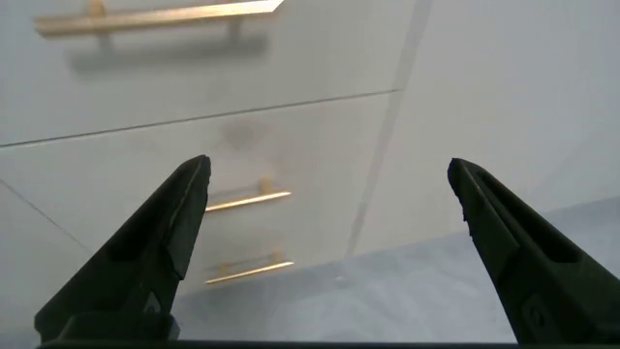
- What's the camera's distance to pixel (159, 26)? A rough figure will do. Answer in a sentence.
- Relative to the camera, pixel (159, 26) sits at a depth of 10 inches.
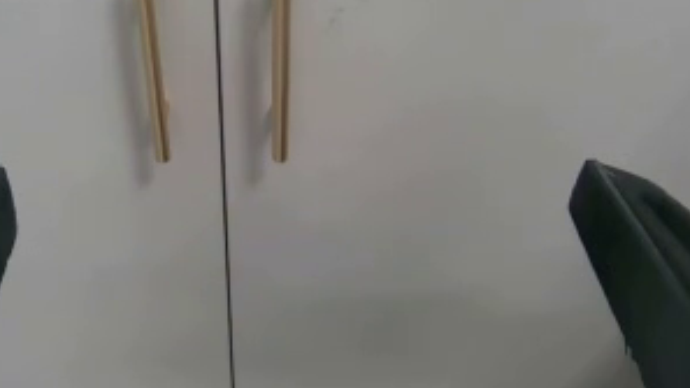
- What's the camera's distance to the cupboard doors at pixel (430, 263)? A rough figure will do. Answer in a sentence.
- Relative to the camera, the cupboard doors at pixel (430, 263) sits at a depth of 27 inches.
